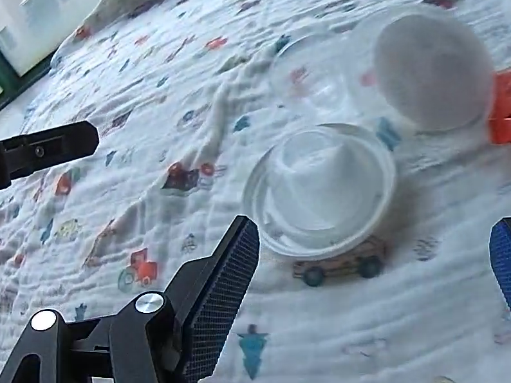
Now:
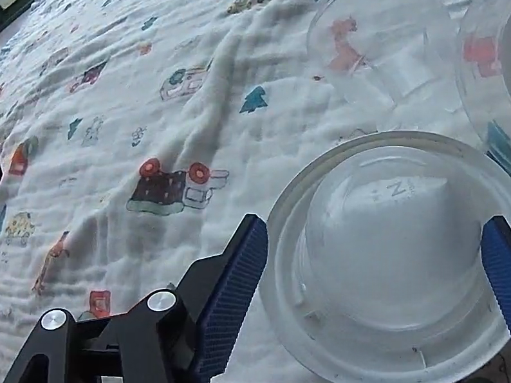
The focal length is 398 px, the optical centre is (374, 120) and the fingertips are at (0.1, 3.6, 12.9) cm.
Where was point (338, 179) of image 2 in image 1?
[280, 150]
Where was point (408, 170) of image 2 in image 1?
[321, 141]
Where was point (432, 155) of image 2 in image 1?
[337, 133]
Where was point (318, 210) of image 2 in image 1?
[271, 170]
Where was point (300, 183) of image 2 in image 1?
[267, 157]
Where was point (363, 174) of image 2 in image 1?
[302, 148]
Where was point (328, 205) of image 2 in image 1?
[276, 165]
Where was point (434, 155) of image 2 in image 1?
[338, 133]
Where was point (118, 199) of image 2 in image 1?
[153, 189]
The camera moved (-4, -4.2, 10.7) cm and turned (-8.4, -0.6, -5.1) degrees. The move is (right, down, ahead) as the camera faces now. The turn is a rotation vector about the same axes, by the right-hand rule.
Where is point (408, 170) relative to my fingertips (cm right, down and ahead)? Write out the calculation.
Same point in image 1: (321, 141)
Lens distortion: small
With the camera's turn undone = (321, 141) rotated by (8.4, 0.6, 5.1) degrees = (326, 78)
Parallax in y = 78 - 170 = -92 px
Pixels from centre = 78 - 120 = -42 px
Depth = (focal length * move down - pixels from centre * move ahead) / parallax = (398 * (-4.2) - (-42) * 10.7) / (-92) = (-1671.6 - (-449.4)) / (-92) = -1222.2 / (-92) = 13.3 cm
Right of the camera = (x - centre x) * depth / focal length = (408 - 374) * 13.3 / 398 = 1.1 cm
Down from the camera = (y - centre y) * depth / focal length = (170 - 120) * 13.3 / 398 = 1.7 cm
Offset = (right, down, depth) - fingertips = (1.1, 1.7, 13.3) - (0.1, 3.6, 12.9) = (1.0, -1.9, 0.4) cm
Between the fingers? no
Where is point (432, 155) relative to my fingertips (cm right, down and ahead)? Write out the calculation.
Same point in image 1: (337, 133)
Lens distortion: small
With the camera's turn undone = (337, 133) rotated by (8.4, 0.6, 5.1) degrees = (343, 71)
Parallax in x = 343 - 432 = -89 px
Pixels from centre = 343 - 374 = -31 px
Depth = (focal length * move right - pixels from centre * move ahead) / parallax = (398 * (-4) - (-31) * 10.7) / (-89) = (-1592 - (-331.7)) / (-89) = -1260.3 / (-89) = 14.2 cm
Right of the camera = (x - centre x) * depth / focal length = (432 - 374) * 14.2 / 398 = 2.1 cm
Down from the camera = (y - centre y) * depth / focal length = (155 - 120) * 14.2 / 398 = 1.2 cm
Offset = (right, down, depth) - fingertips = (2.1, 1.2, 14.2) - (0.1, 3.6, 12.9) = (2.0, -2.4, 1.3) cm
Between the fingers? no
